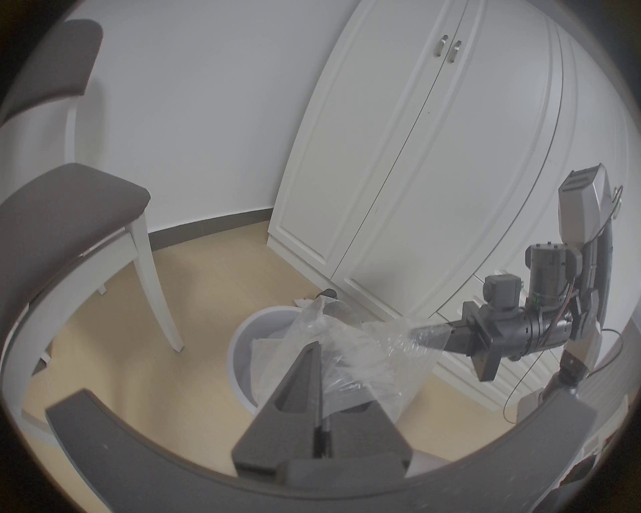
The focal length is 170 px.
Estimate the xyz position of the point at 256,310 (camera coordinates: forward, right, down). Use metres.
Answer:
(0.583, -0.229, 0.192)

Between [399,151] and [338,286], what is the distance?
0.556 meters

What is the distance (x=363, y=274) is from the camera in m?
0.645

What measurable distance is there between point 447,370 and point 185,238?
1327mm

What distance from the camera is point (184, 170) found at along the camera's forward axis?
503 millimetres

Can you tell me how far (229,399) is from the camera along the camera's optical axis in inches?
13.02

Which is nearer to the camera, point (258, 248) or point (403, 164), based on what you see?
point (403, 164)

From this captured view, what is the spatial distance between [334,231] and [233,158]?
1.808 feet

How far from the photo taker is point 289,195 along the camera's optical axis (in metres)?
0.712

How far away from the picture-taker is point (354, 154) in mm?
519

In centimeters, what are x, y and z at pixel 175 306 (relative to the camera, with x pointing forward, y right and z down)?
(45.1, -47.5, 16.2)

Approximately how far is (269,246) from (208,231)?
12.96 inches

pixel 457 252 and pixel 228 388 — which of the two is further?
pixel 457 252

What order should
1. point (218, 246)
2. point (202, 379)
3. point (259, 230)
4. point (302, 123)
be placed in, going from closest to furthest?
point (202, 379), point (302, 123), point (218, 246), point (259, 230)

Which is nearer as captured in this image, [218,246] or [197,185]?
[197,185]

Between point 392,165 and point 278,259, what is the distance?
652 millimetres

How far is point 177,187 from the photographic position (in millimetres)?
515

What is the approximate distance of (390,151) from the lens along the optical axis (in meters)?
0.458

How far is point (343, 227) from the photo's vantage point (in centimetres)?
62.9

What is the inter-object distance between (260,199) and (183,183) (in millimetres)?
462

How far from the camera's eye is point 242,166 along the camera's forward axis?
27.92 inches

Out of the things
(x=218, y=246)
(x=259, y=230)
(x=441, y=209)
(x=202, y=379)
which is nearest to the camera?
(x=202, y=379)

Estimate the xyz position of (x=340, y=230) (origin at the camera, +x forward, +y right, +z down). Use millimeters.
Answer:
(641, 75, -100)
